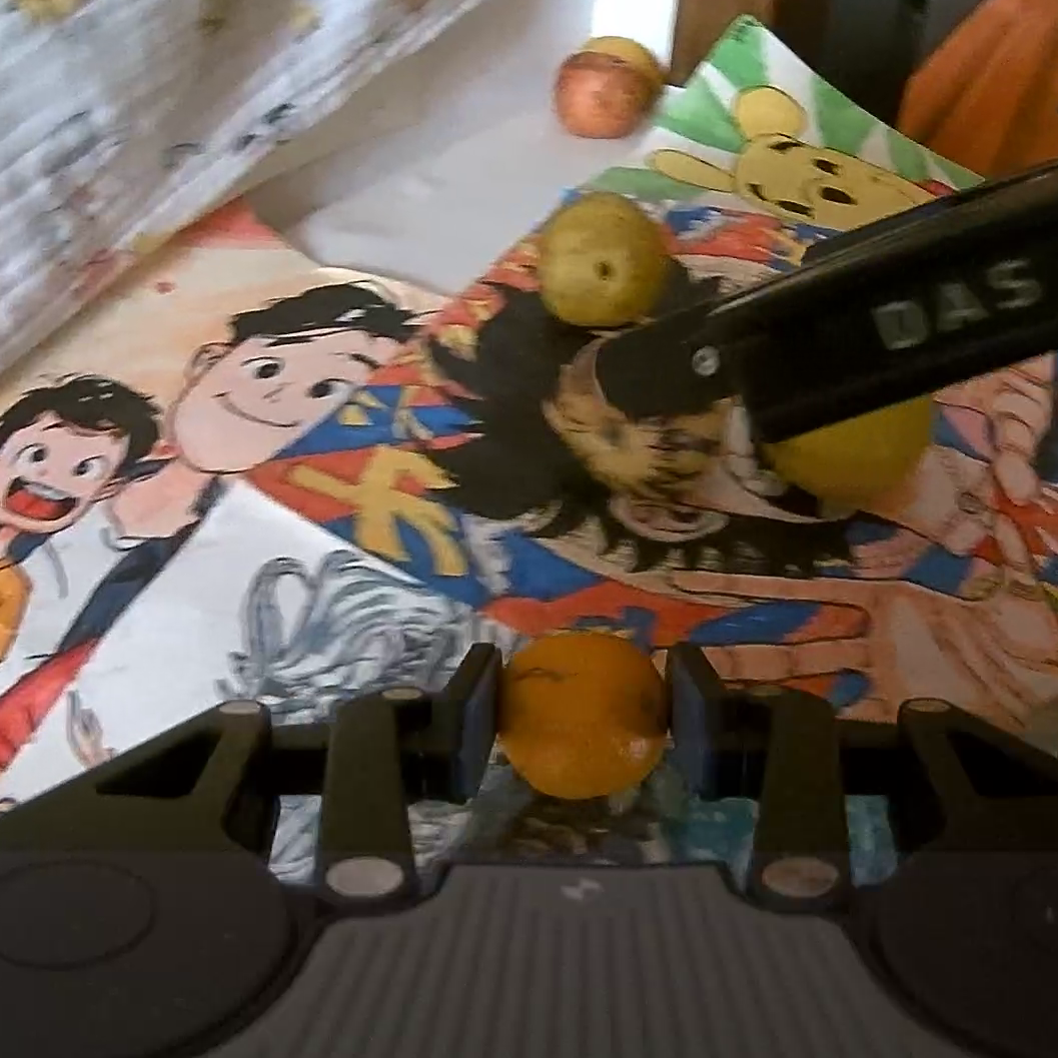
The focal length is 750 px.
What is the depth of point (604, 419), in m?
0.22
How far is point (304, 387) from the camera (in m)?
0.27
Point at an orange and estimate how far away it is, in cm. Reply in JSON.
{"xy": [579, 697], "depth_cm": 13.7}
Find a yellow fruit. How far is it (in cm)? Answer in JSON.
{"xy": [602, 249], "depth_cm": 27.0}
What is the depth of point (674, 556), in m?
0.23
